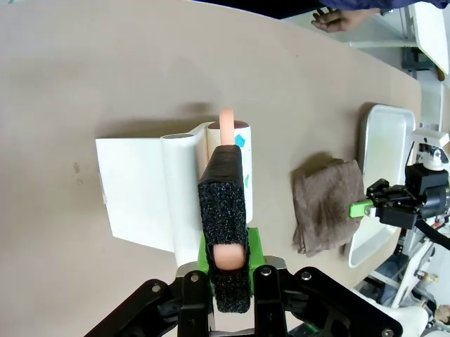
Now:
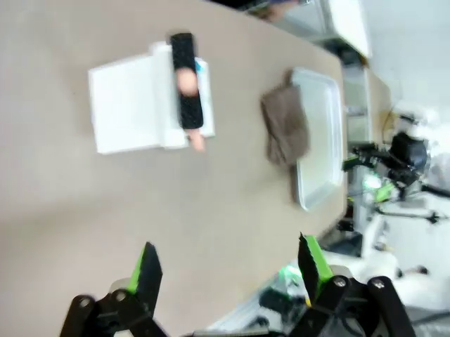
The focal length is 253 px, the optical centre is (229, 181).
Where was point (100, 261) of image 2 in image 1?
hidden
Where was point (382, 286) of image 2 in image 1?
on the gripper
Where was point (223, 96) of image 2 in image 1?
[276, 152]
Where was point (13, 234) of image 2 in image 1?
[29, 302]
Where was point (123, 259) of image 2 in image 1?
hidden
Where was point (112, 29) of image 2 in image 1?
[125, 75]
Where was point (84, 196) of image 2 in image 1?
[98, 275]
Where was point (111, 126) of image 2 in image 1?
[123, 215]
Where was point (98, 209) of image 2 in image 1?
[113, 286]
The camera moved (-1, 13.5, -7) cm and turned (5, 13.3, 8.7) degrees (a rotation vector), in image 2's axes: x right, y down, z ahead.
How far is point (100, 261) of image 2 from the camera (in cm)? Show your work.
Match in image 1: hidden, so can't triangulate
Depth by eye ≈ 28.6 cm
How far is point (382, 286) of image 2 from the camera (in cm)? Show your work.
Match in image 1: it moves with the camera, so can't triangulate
Depth by eye ≈ 8.8 cm
